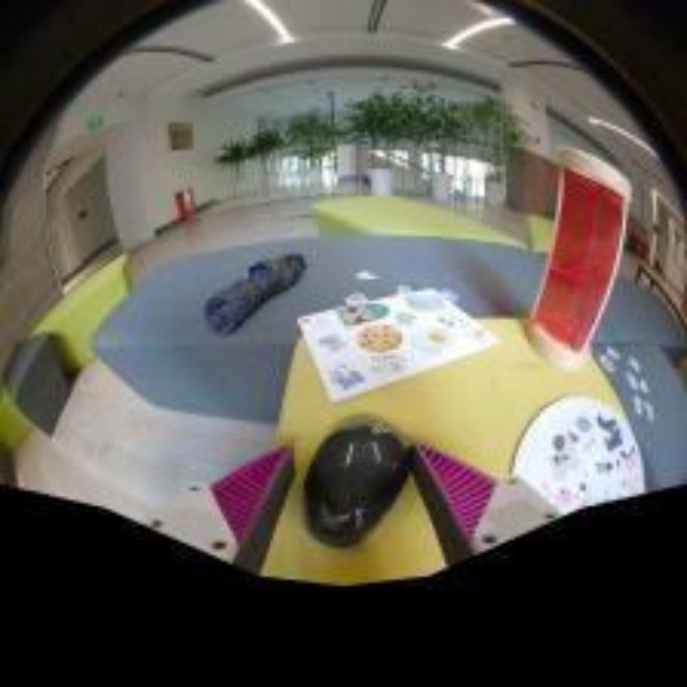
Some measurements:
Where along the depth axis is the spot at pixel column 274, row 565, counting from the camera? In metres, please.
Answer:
0.128
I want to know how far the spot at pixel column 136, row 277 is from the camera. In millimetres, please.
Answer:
1988
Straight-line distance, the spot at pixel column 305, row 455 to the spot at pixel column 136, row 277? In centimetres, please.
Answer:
280.0
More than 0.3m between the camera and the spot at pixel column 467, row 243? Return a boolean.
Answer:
True
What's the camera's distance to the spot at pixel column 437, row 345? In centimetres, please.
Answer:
28.6
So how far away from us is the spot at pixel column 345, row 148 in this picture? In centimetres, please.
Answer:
357.1
